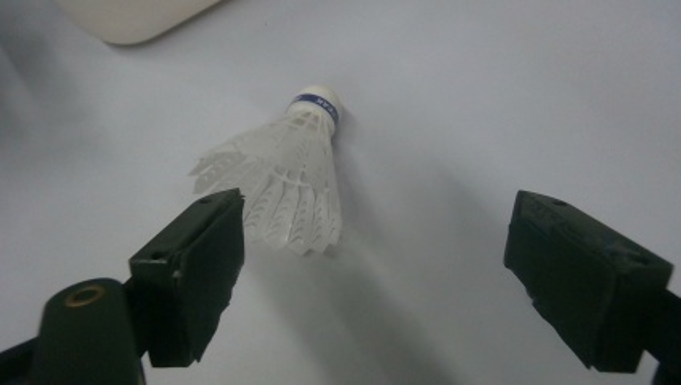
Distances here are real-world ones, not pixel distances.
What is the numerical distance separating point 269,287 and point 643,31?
0.269 m

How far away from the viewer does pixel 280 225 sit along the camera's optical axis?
17.1cm

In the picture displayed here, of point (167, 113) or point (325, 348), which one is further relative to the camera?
point (167, 113)

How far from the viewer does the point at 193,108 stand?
197 millimetres

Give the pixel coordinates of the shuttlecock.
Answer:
(280, 182)

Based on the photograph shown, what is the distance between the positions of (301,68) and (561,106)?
0.494 ft

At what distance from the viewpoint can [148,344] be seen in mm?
63

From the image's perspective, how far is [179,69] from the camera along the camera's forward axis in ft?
0.681

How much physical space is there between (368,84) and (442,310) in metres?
0.128

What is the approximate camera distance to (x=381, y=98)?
19.9 cm

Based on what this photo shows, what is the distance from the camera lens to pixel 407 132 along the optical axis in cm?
19.0

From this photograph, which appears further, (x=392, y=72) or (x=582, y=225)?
(x=392, y=72)

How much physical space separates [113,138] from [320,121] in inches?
4.66

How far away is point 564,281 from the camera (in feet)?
0.246

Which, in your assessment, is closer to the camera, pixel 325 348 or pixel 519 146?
pixel 325 348

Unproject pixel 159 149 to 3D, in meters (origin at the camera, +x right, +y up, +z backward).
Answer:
(-0.097, 0.023, -0.187)

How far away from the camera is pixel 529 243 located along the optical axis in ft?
0.281

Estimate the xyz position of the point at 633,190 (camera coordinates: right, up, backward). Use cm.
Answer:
(14.9, 0.1, -17.6)
